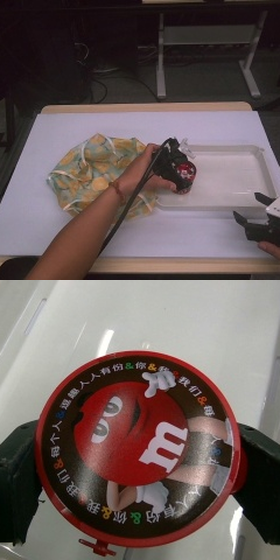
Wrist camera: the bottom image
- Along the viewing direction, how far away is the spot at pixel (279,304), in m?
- 0.196m
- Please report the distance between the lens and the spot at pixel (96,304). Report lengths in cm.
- 19.6cm
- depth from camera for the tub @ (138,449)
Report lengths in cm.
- 7.3cm
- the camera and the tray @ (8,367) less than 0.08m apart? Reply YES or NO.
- NO
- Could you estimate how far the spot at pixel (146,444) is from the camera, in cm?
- 7.3cm
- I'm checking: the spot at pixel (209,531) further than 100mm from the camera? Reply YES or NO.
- YES
